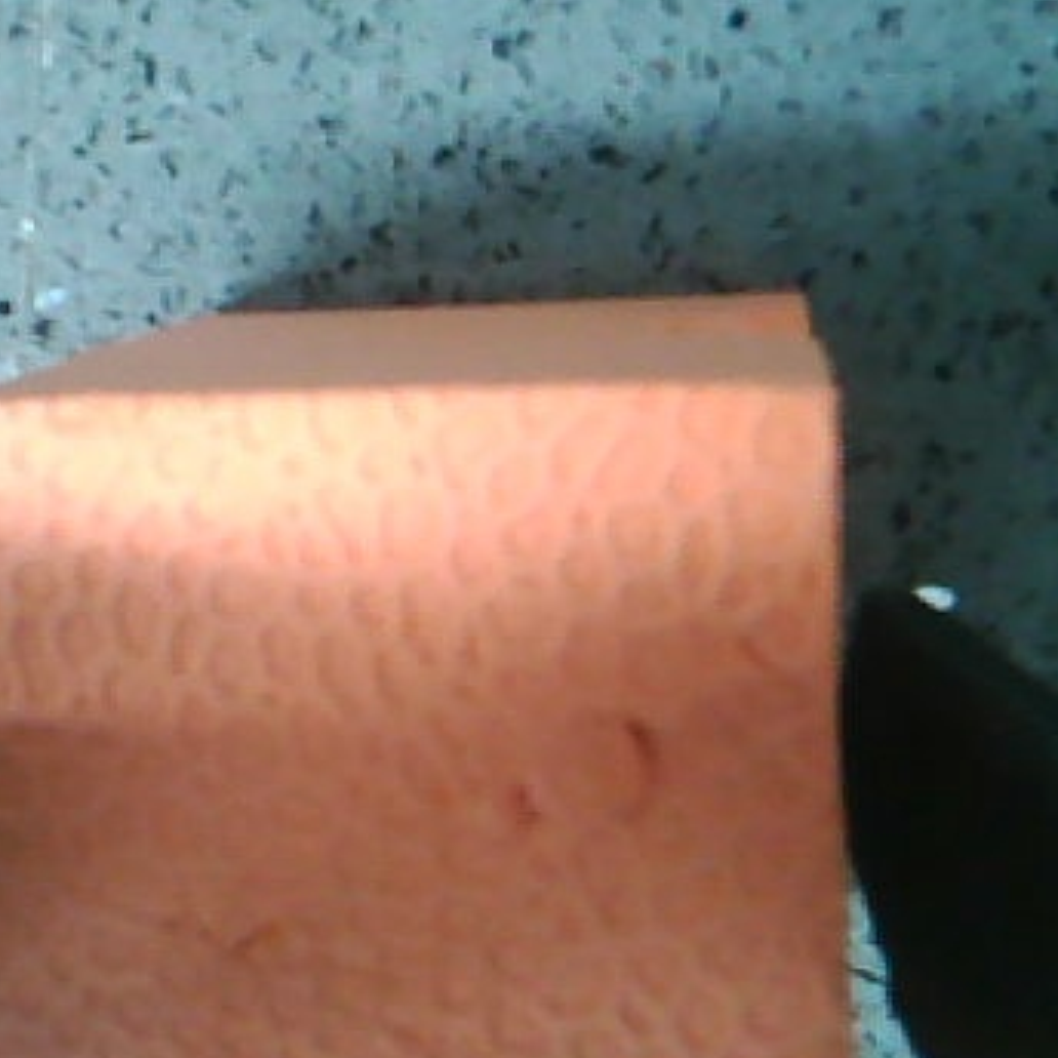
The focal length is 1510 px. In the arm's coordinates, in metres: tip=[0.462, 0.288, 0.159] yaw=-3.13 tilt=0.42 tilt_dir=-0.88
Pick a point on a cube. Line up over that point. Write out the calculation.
Cube: at (373, 678)
Where the gripper would land: (398, 721)
Gap right in the image ~ 0.005 m
Gap up in the image ~ 0.011 m
Image right, in the arm's axes = (cos(yaw), sin(yaw)) = (cos(-3.13), sin(-3.13)) = (-1.000, -0.012)
Image up, in the arm's axes = (-sin(yaw), cos(yaw)) = (0.012, -1.000)
Move = gap right * image right + gap up * image up = 0.005 * (-1.000, -0.012) + 0.011 * (0.012, -1.000) = (-0.005, -0.011) m
Target = tip + move = (0.462, 0.288) + (-0.005, -0.011) = (0.457, 0.277) m
Distance to move = sqrt((-0.005)**2 + (-0.011)**2) = 0.012 m
Lined up before the move (within 0.02 m)? 0.012 < 0.02, so yes
